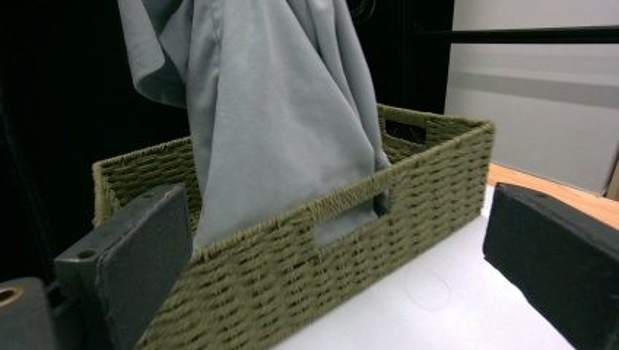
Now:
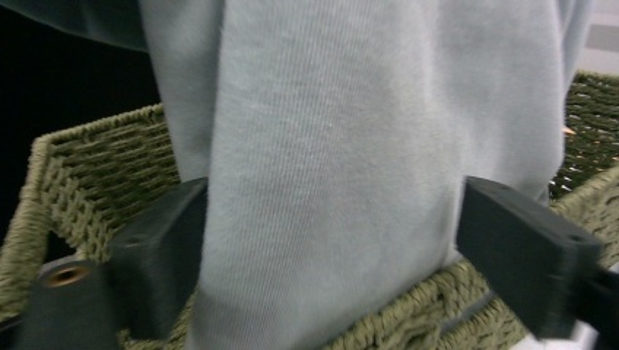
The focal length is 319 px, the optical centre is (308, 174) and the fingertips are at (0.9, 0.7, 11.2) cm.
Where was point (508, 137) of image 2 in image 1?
[337, 139]
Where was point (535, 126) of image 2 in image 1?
[348, 133]
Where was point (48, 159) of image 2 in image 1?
[102, 175]
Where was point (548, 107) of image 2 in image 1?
[351, 125]
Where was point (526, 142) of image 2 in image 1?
[348, 141]
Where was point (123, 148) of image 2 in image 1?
[145, 170]
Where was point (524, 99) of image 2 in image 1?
[337, 122]
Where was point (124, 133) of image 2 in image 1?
[147, 160]
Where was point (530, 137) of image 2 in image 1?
[349, 139]
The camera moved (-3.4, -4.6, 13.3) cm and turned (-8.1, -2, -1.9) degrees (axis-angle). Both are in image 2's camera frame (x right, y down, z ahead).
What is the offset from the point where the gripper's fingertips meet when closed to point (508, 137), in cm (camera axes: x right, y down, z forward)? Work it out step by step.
In image 1: (337, 139)
Lens distortion: small
Without the rotation = (337, 139) rotated by (8.1, 2, 1.9) degrees = (351, 93)
Shift in x = 351 − 508 = -157 px
Pixels from centre = 351 − 308 = 43 px
Depth = (focal length × move right − pixels from centre × move ahead) / shift = (319 × (-3.4) − 43 × 13.3) / (-157) = (-1084.6 − 571.9) / (-157) = -1656.5 / (-157) = 10.6 cm
Right of the camera = (x − centre x) × depth / focal length = (508 − 308) × 10.6 / 319 = 6.6 cm
Down from the camera = (y − centre y) × depth / focal length = (137 − 174) × 10.6 / 319 = -1.2 cm
From the fingertips = (right, down, depth) − fingertips = (6.6, -1.2, 10.6) − (0.9, 0.7, 11.2) = (5.7, -1.9, -0.6) cm
Between the fingers? no
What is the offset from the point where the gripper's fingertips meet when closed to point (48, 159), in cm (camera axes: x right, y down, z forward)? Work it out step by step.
In image 1: (102, 175)
Lens distortion: small
Without the rotation = (102, 175) rotated by (8.1, 2, 1.9) degrees = (116, 123)
Shift in x = 116 − 48 = 68 px
Pixels from centre = 116 − 308 = -192 px
Depth = (focal length × move right − pixels from centre × move ahead) / shift = (319 × (-3.4) − (-192) × 13.3) / 68 = (-1084.6 − (-2553.6)) / 68 = 1469 / 68 = 21.6 cm
Right of the camera ≈ -17.8 cm
Down from the camera ≈ -1.0 cm
From the fingertips = (right, down, depth) − fingertips = (-17.8, -1.0, 21.6) − (0.9, 0.7, 11.2) = (-18.7, -1.7, 10.4) cm
Between the fingers? no
